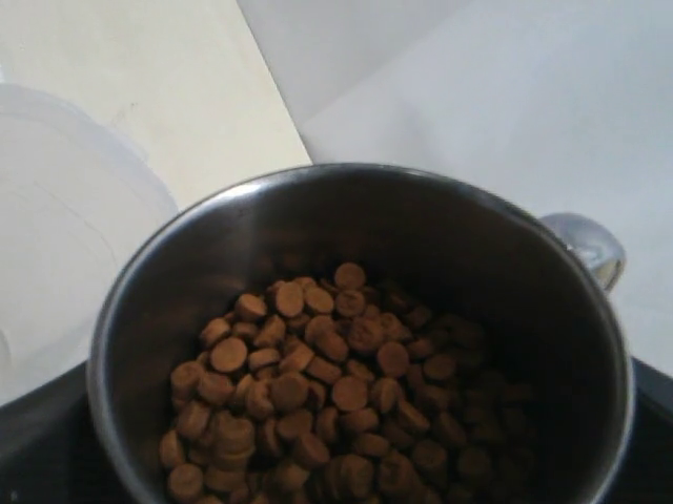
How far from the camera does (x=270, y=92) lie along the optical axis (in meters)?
0.491

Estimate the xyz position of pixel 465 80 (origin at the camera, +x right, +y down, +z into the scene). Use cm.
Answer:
(9.6, -11.2, 38.4)

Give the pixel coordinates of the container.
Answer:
(63,210)

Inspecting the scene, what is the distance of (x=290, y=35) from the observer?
1.560 ft

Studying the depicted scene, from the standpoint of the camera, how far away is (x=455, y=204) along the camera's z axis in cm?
10.8

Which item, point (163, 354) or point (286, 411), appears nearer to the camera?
point (286, 411)

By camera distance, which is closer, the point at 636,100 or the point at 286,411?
the point at 286,411

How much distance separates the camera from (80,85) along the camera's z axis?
35.3 cm

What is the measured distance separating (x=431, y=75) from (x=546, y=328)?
33.4cm

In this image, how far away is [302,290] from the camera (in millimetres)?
119

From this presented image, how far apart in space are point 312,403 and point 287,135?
0.424 metres

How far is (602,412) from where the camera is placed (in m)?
0.078

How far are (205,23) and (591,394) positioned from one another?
1.516 feet

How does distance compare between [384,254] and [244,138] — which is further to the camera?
[244,138]

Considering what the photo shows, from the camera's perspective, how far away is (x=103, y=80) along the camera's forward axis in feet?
1.208

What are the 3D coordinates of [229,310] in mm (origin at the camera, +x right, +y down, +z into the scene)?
(-25, 18, 121)

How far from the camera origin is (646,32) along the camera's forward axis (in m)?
0.308

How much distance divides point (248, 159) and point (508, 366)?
1.178ft
